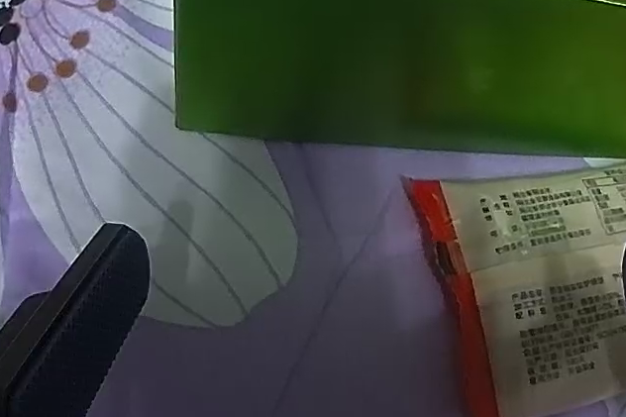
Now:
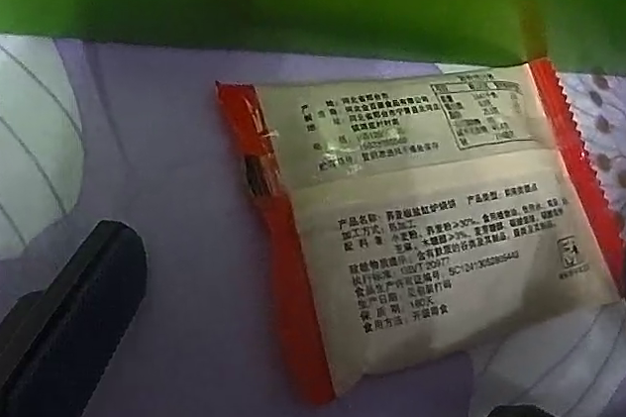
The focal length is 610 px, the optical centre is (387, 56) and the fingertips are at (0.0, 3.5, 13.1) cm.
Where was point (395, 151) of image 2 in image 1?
[557, 237]
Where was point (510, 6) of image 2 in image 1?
out of view
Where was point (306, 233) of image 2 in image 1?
[485, 305]
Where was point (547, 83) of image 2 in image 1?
out of view
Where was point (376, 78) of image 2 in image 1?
[538, 174]
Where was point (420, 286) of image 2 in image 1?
[575, 348]
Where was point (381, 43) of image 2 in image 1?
[536, 139]
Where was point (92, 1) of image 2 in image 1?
[298, 109]
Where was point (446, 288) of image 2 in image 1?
[594, 349]
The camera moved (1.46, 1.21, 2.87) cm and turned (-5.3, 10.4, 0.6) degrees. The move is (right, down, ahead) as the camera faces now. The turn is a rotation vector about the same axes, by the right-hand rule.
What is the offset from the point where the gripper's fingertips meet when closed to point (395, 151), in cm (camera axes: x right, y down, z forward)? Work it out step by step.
Match in image 1: (557, 237)
Lens distortion: too large to triangulate
Depth ≈ 13.3 cm
Right of the camera = (x - centre x) × depth / focal length = (395 - 387) × 13.3 / 610 = 0.2 cm
Down from the camera = (y - centre y) × depth / focal length = (151 - 56) × 13.3 / 610 = 2.1 cm
From the fingertips = (right, down, depth) - fingertips = (0.2, 2.1, 13.3) - (0.0, 3.5, 13.1) = (0.2, -1.4, 0.2) cm
Between the fingers? maybe
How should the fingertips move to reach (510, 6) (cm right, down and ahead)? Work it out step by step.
Match in image 1: out of view, so can't triangulate
Depth ≈ 14.7 cm
Right of the camera = (x - centre x) × depth / focal length = (510 - 387) × 14.7 / 610 = 3.0 cm
Down from the camera = (y - centre y) × depth / focal length = (6 - 56) × 14.7 / 610 = -1.2 cm
From the fingertips = (right, down, depth) - fingertips = (3.0, -1.2, 14.7) - (0.0, 3.5, 13.1) = (3.0, -4.7, 1.6) cm
Between the fingers? no
